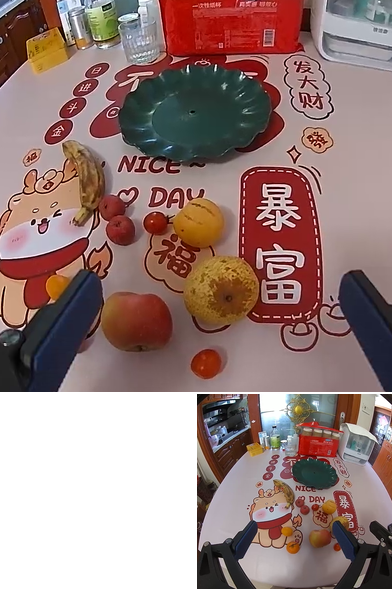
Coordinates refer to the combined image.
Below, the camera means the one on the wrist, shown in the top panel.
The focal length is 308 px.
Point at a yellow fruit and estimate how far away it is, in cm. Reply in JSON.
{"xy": [198, 222], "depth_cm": 31.5}
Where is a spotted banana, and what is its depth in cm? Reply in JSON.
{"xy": [86, 179], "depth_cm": 38.0}
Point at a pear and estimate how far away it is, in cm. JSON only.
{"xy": [221, 289], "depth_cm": 26.3}
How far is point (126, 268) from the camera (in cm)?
33.6
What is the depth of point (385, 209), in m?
0.37
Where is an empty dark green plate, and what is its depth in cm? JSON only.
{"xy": [195, 113], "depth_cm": 48.7}
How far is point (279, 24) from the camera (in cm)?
56.0
